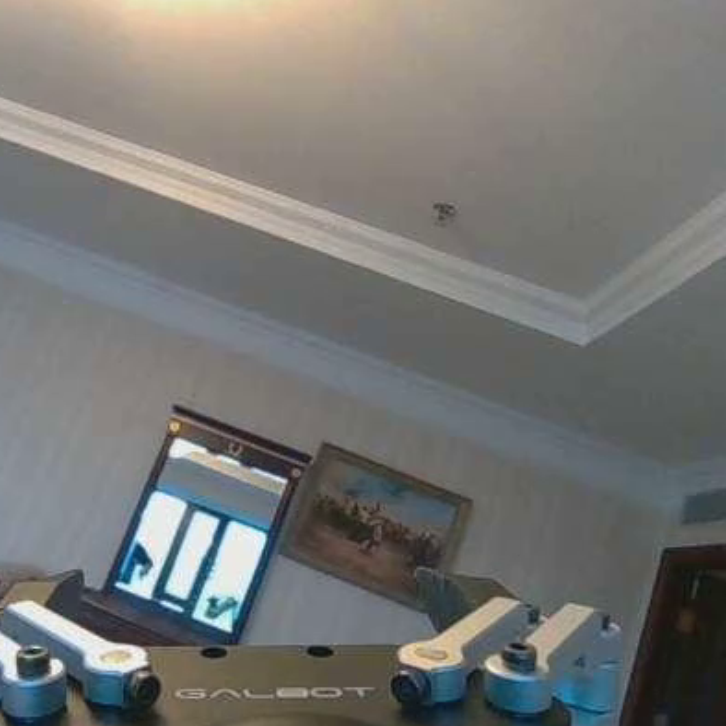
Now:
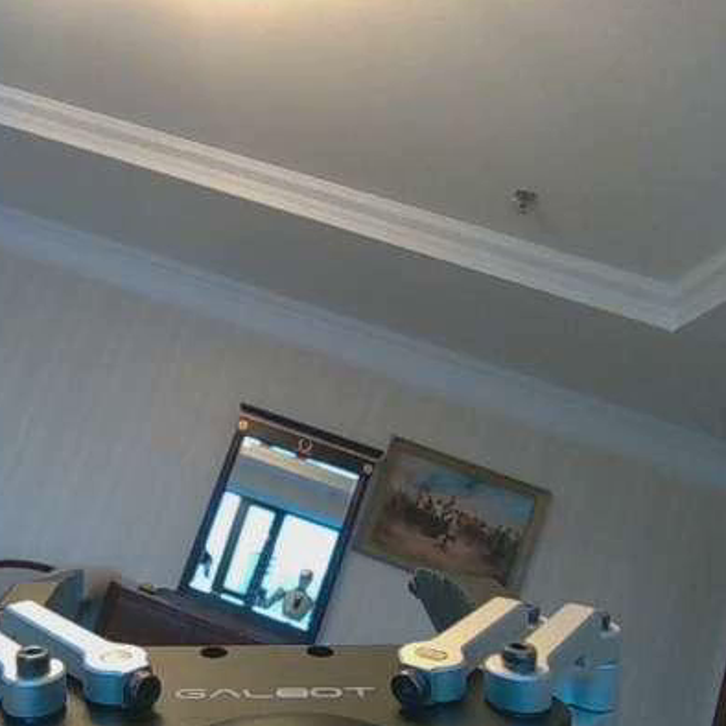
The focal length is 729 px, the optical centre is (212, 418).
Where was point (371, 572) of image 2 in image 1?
[296, 576]
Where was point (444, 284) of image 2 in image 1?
[371, 293]
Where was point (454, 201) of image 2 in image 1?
[377, 212]
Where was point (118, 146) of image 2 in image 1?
[53, 143]
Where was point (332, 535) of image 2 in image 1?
[261, 538]
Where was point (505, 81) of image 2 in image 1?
[418, 96]
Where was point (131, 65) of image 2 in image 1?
[63, 63]
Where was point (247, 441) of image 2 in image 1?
[178, 443]
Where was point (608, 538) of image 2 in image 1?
[526, 547]
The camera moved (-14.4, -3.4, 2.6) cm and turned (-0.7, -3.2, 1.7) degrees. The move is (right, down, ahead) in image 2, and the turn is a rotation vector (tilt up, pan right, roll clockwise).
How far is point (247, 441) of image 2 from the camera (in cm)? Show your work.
Match in image 1: (178, 443)
Lens distortion: small
Corrected for the turn = (178, 443) rotated by (0.7, 3.2, -1.7) degrees = (219, 434)
Disparity in x = 219 − 247 = -28 px
Pixels from centre = 219 − 212 = 7 px
Depth = (focal length × move right − pixels from centre × move ahead) ÷ disparity = (729 × (-14.4) − 7 × 2.6) ÷ (-28) = (-10497.6 − 18.2) ÷ (-28) = -10515.8 ÷ (-28) = 375.6 cm
